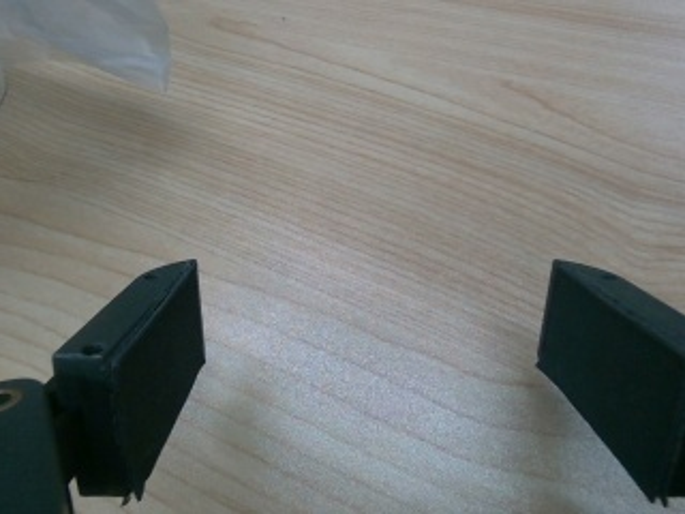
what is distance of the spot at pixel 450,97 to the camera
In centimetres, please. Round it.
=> Roughly 16 centimetres.
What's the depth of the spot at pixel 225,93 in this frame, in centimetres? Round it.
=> Roughly 16 centimetres.
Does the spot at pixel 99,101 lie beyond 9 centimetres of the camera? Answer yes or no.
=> Yes.
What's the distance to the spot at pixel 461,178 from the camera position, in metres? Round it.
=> Roughly 0.14 metres.
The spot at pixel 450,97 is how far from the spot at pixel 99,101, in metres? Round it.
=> Roughly 0.13 metres.
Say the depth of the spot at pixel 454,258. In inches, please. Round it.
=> Roughly 5 inches.
